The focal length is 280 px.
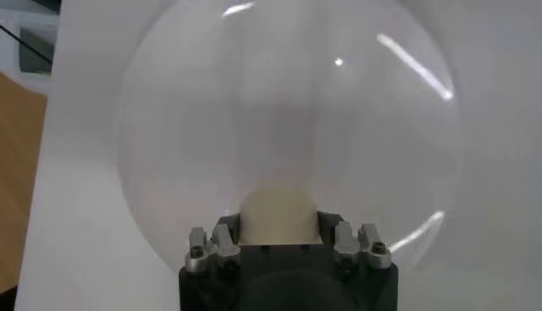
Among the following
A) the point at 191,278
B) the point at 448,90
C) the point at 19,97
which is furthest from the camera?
the point at 19,97

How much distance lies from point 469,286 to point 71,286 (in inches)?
15.25

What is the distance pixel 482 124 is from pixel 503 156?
39 mm

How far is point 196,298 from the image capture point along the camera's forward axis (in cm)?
12.3

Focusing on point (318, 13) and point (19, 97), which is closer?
point (318, 13)

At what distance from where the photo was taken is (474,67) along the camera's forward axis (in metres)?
0.28

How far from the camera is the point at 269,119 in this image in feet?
0.90

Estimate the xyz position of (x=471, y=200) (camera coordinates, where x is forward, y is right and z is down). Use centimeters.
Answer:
(27.7, 19.9, 4.0)

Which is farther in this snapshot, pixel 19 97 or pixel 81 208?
pixel 19 97

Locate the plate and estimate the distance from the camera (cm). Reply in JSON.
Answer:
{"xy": [288, 118], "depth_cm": 27.4}

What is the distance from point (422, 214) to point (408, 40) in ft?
0.54

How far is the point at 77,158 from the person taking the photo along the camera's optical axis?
0.27 metres

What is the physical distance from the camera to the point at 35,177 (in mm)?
267

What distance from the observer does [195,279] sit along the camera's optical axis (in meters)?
0.13

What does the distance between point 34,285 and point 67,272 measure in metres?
0.03

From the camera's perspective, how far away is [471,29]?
0.28 m

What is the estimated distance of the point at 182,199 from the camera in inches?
10.40

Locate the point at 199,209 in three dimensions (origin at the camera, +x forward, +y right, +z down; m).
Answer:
(0.265, -0.070, 0.046)
